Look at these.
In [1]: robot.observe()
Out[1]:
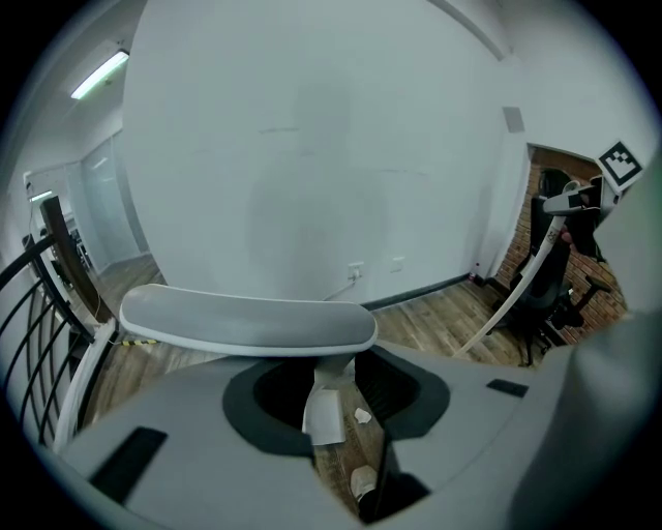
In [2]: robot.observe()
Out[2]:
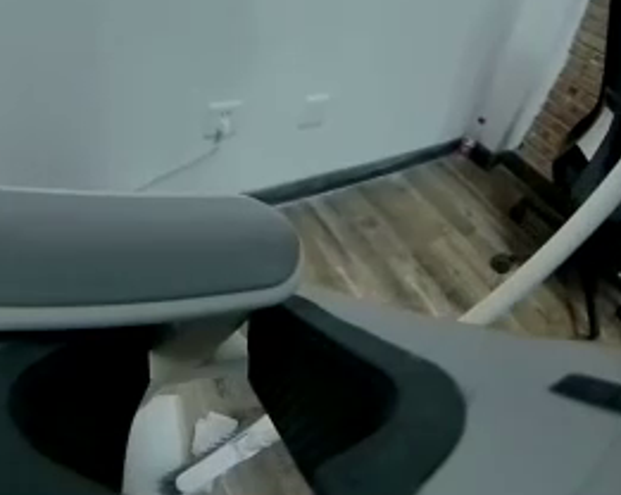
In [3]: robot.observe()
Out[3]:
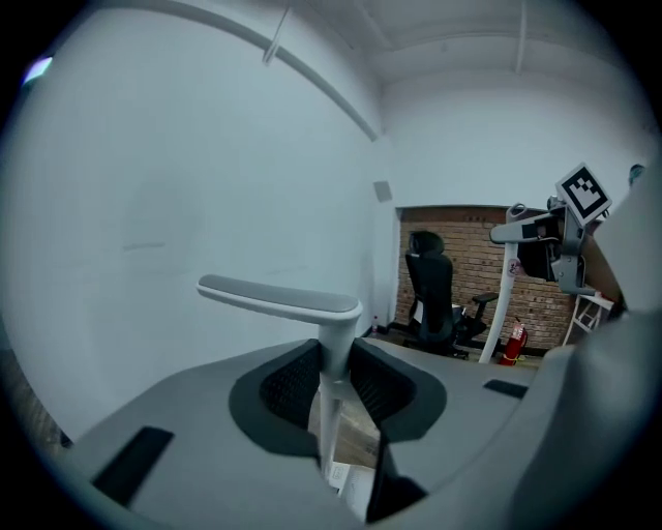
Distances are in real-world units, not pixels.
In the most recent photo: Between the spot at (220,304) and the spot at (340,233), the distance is 811 millimetres.
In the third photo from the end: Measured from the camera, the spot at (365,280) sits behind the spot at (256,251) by 267 millimetres.
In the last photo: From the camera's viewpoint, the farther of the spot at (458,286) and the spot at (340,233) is the spot at (458,286).
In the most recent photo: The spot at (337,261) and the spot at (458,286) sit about 1258 millimetres from each other.
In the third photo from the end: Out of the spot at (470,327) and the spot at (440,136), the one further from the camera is the spot at (470,327).
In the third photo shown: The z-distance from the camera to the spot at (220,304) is 502 millimetres.
